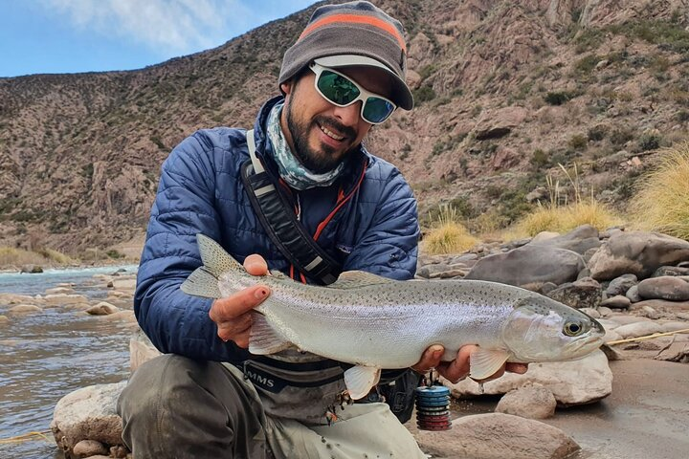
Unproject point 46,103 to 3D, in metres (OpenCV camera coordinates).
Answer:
(-39.36, -16.62, 78.12)

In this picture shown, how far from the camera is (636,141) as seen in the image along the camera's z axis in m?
24.8

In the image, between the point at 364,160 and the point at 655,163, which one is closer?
the point at 364,160

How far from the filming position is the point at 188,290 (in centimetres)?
237

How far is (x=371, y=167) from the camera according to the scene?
10.8 ft

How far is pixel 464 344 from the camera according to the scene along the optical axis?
234 cm

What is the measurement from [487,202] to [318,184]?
84.8ft

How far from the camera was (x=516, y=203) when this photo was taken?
24578 millimetres

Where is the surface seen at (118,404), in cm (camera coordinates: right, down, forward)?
(-102, 79, 267)

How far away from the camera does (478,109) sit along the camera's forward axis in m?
41.0

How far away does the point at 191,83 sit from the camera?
70.2 metres

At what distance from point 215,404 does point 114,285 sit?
63.7ft

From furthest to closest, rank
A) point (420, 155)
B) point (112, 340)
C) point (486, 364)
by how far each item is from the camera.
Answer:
point (420, 155)
point (112, 340)
point (486, 364)

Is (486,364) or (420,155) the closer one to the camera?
(486,364)

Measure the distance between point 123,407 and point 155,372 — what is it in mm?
222

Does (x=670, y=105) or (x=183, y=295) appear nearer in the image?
(x=183, y=295)

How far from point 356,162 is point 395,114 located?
160ft

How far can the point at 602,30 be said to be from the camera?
38.4 m

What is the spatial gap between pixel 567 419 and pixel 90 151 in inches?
2676

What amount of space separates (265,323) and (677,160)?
397 inches

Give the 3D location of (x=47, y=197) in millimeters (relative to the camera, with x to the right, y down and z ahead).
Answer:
(-30511, -3292, 60750)

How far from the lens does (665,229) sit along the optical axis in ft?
31.0

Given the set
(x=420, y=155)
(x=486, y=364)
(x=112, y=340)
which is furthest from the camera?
(x=420, y=155)
